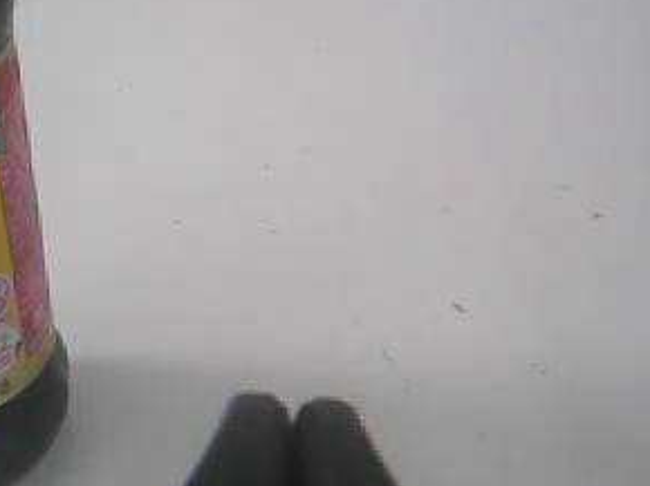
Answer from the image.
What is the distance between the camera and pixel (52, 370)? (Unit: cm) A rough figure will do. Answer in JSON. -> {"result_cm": 30}
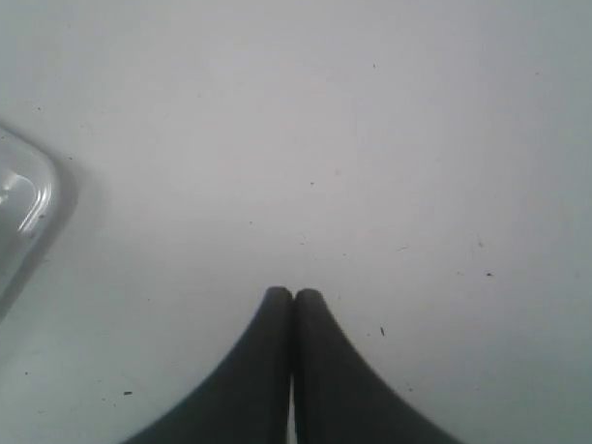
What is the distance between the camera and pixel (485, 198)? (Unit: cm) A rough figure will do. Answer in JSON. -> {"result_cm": 31}
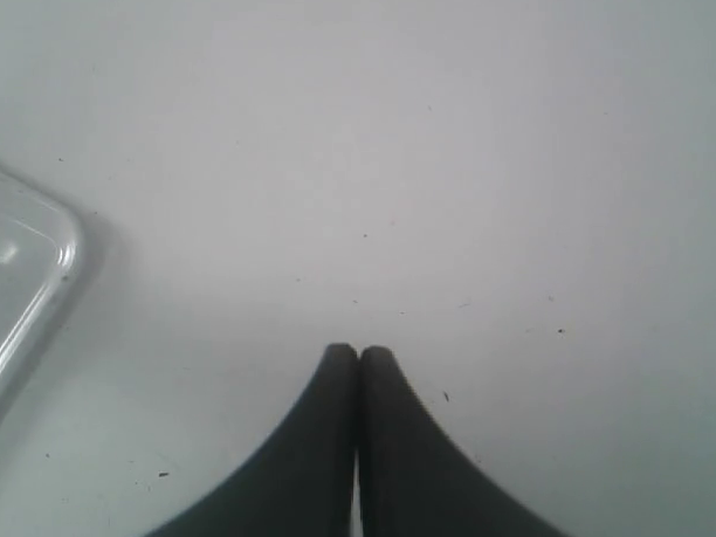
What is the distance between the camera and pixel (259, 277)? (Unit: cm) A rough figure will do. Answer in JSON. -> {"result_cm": 34}
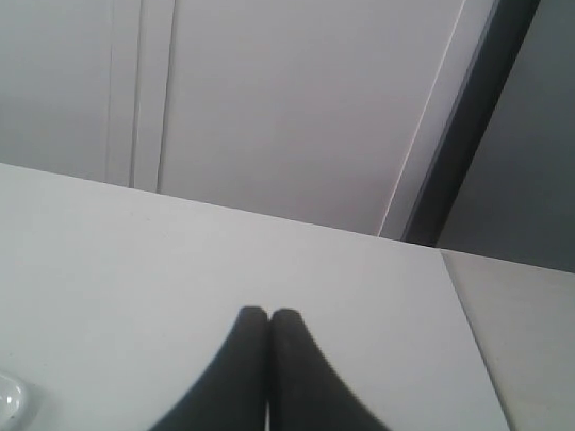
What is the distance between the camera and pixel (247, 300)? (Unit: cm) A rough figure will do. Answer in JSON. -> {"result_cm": 60}
